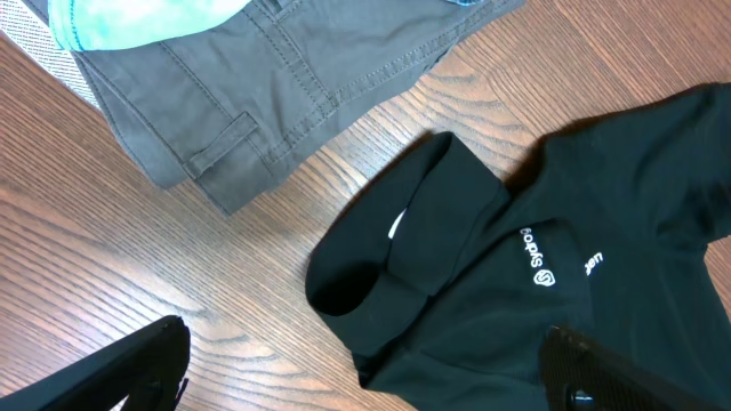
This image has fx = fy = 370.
[request] camera frame (x right, y down, z forward): where is the small white logo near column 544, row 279 relative to the fingertip point, in m?
[reply] [0.150, 0.027, 0.216]
